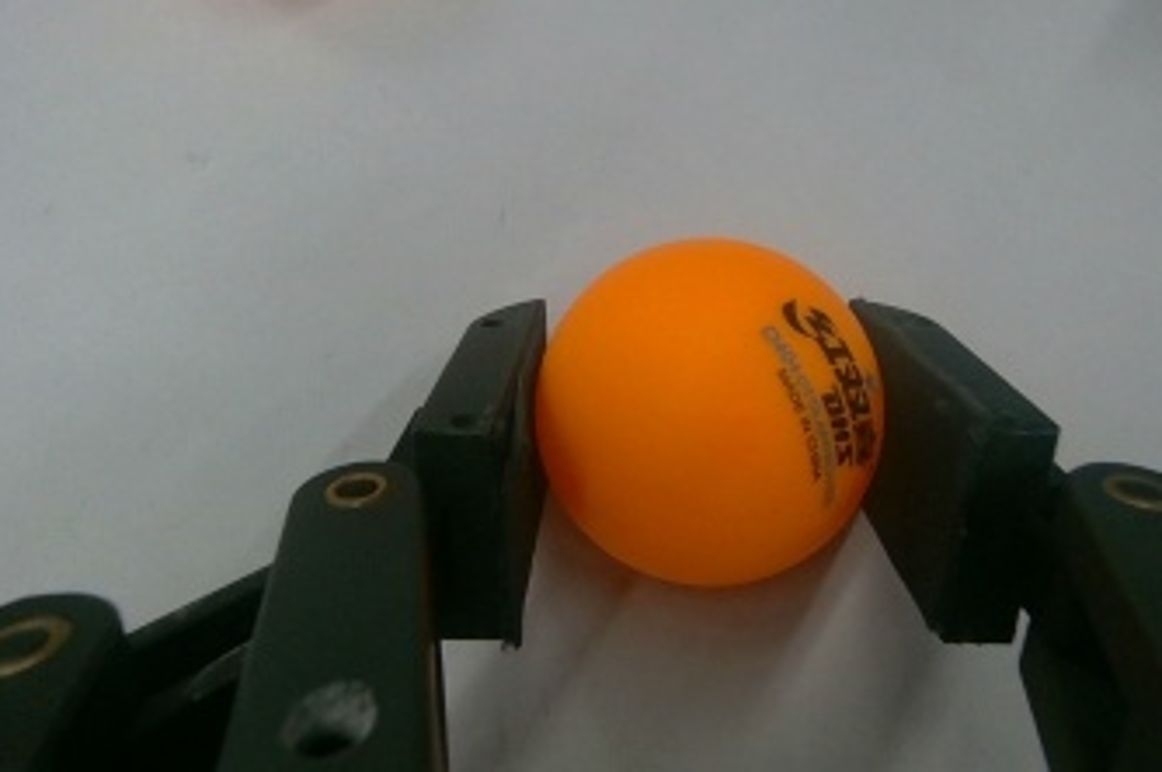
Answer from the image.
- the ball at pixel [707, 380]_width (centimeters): 3.4
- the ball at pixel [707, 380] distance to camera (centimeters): 6.5
